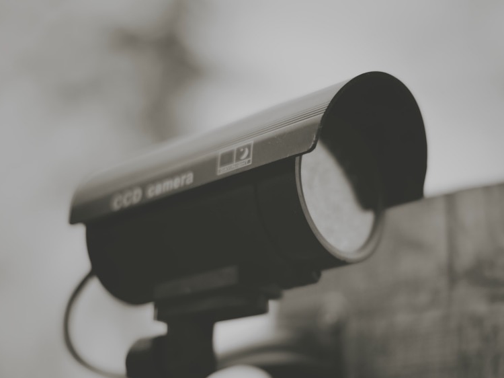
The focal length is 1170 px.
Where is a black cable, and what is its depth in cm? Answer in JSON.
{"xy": [69, 339], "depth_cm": 57.6}
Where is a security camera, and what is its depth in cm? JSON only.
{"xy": [248, 214], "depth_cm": 49.0}
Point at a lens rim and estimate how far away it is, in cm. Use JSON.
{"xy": [325, 242], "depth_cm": 48.5}
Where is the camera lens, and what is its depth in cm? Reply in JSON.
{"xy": [341, 194], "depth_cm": 51.2}
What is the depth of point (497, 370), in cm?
54.5
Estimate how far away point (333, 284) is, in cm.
62.9
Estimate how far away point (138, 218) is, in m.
0.529
